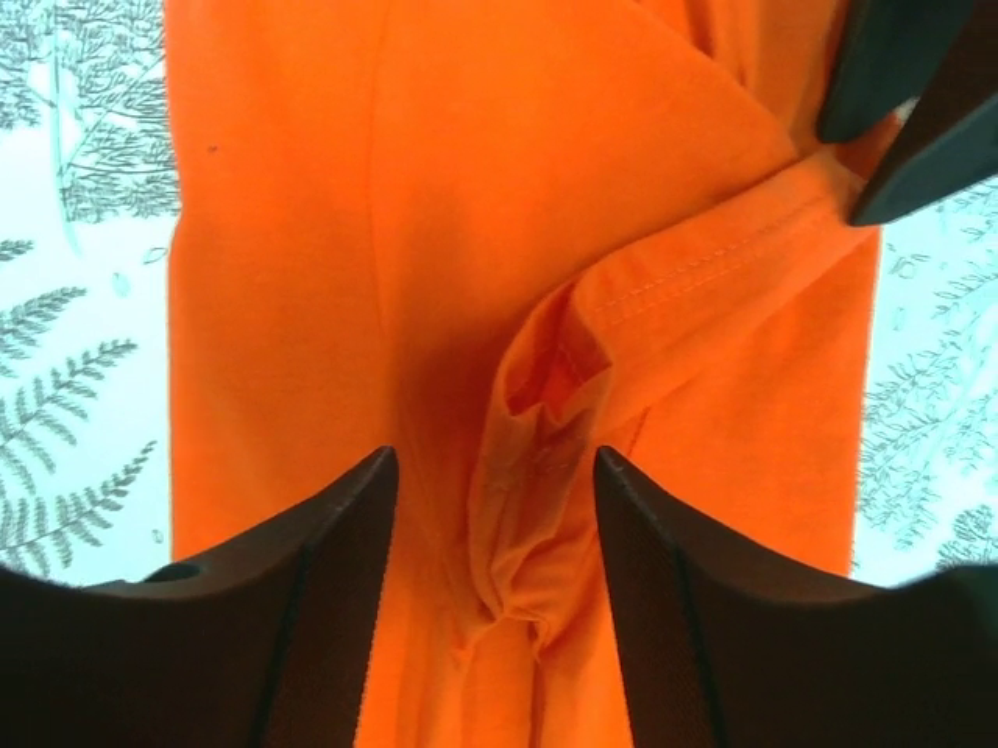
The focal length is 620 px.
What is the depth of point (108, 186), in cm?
16.7
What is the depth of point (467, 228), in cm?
16.9
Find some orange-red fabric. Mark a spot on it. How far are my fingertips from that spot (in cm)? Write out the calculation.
Where the fingertips would meet: pixel (493, 459), depth ~ 14.9 cm
Orange-red fabric: pixel (493, 237), depth ~ 17.0 cm
Ahead = object depth - fingertip depth = 17.0 - 14.9 = 2.1 cm
Right of the fingertips ~ 0.0 cm
Down from the fingertips ~ -5.9 cm
Distance = sqrt(ahead**2 + right**2 + down**2) = sqrt(2.1**2 + 0.0**2 + (-5.9)**2) = 6.3 cm
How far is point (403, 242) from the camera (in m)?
0.166
